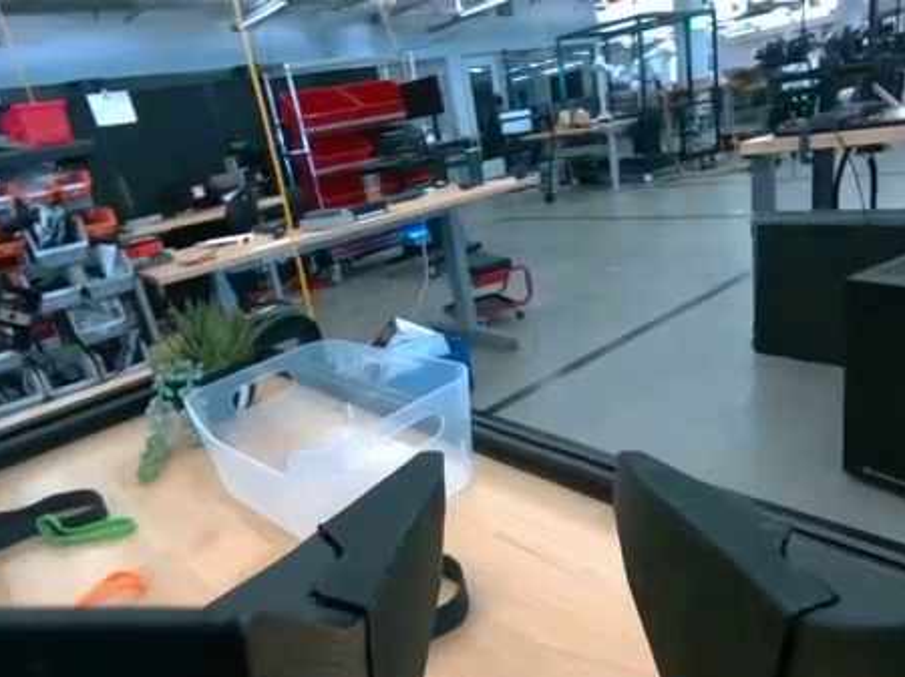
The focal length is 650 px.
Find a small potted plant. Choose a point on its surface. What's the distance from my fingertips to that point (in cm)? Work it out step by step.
Where the fingertips would meet: at (527, 476), depth ≈ 10.9 cm
Small potted plant: at (204, 350), depth ≈ 61.3 cm
Forward = object depth − fingertip depth = 61.3 − 10.9 = 50.4 cm
Right of the fingertips ≈ -25.6 cm
Down from the fingertips ≈ -3.2 cm
Total distance = √(forward² + right² + down²) = √(50.4² + (-25.6)² + (-3.2)²) = 56.6 cm
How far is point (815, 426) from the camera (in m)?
1.975
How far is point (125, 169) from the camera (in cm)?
395.6
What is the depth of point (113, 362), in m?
2.176
